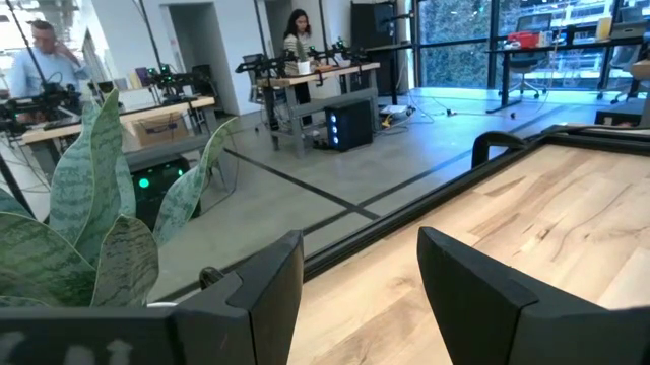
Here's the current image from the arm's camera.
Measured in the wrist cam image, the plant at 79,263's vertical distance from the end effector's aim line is 4.0 cm down.
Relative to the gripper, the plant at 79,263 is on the left.
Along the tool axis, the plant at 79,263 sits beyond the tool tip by 4.9 cm.
